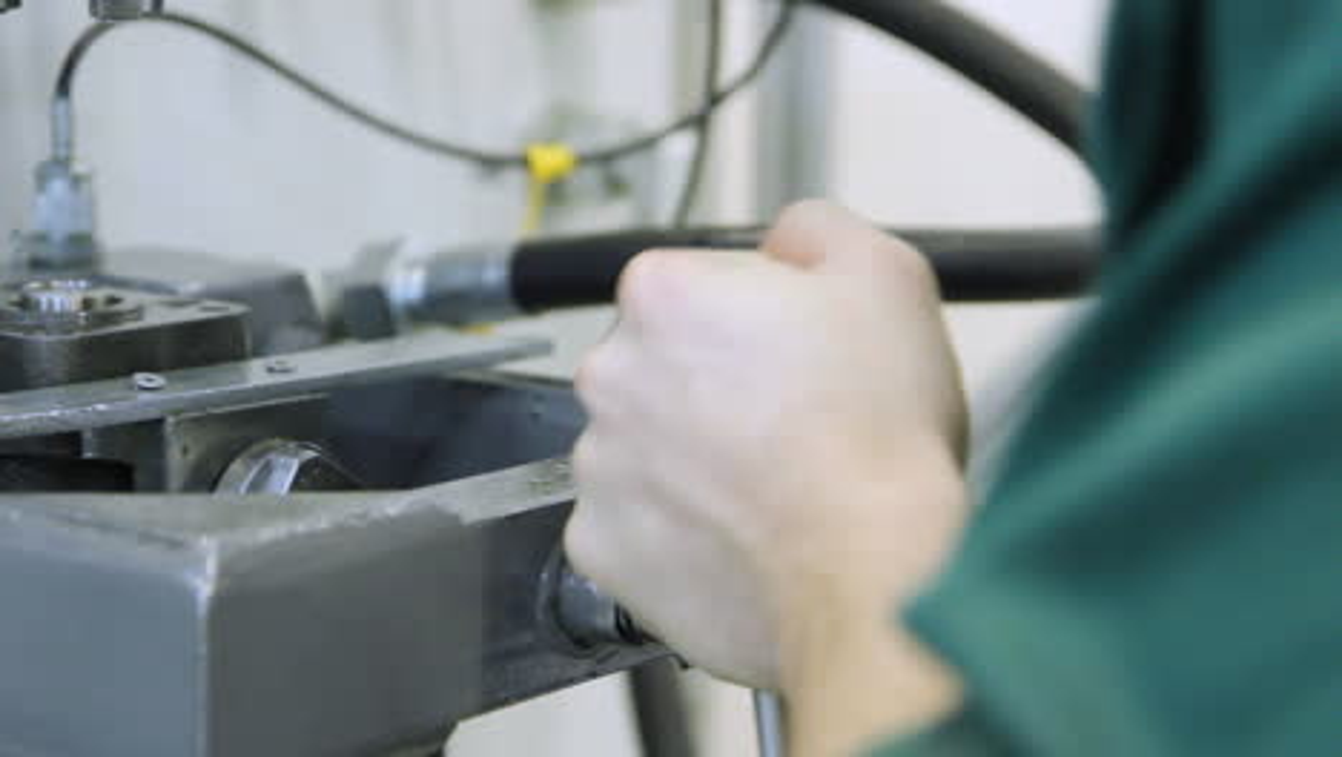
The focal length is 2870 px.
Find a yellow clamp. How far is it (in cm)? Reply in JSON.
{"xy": [546, 179], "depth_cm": 104.0}
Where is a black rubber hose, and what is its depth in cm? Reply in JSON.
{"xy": [947, 256], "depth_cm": 81.8}
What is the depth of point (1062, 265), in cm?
84.3
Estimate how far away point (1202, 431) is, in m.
0.452
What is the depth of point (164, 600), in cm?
56.4
